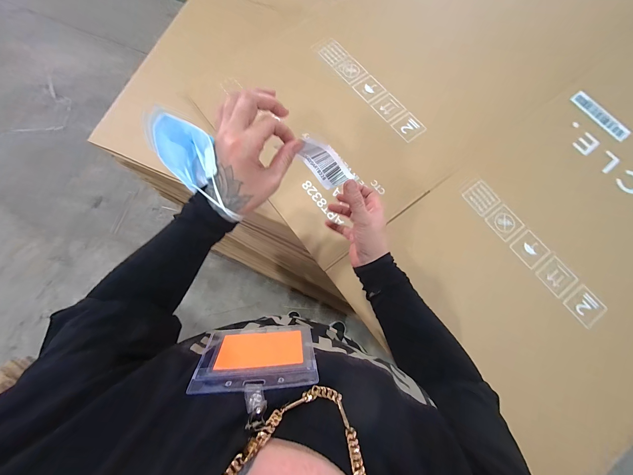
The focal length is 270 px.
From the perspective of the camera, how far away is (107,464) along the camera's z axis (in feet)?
0.498

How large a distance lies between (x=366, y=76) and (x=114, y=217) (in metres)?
1.814

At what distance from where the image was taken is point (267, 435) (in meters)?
0.185

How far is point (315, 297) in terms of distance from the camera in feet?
4.715

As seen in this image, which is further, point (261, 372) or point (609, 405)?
point (609, 405)

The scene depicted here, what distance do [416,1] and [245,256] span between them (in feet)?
3.963

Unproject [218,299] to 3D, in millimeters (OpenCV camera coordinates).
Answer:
(-563, 360, 1535)

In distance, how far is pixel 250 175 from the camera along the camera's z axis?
10.86 inches

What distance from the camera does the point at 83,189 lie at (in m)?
1.694

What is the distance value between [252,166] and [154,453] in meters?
0.233

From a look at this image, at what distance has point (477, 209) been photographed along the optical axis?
0.584 m

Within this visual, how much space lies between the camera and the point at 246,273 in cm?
149.6

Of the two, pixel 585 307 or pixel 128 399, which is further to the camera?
pixel 585 307

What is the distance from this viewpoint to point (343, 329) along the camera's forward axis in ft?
4.505

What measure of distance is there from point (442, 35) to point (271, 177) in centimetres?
79.8

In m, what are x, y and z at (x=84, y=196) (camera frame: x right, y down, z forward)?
(-1.476, -0.262, 1.693)

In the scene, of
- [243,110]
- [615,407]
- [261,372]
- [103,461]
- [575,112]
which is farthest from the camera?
[575,112]

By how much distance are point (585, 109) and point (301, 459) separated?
3.098ft

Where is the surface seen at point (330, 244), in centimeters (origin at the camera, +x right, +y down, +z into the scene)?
(3.0, 1.6, 57.0)

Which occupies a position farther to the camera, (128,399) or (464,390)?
(464,390)

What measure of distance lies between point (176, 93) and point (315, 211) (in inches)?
26.27

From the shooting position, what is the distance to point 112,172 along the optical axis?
1.702 m

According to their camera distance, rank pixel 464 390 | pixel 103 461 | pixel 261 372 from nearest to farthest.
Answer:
pixel 103 461
pixel 261 372
pixel 464 390
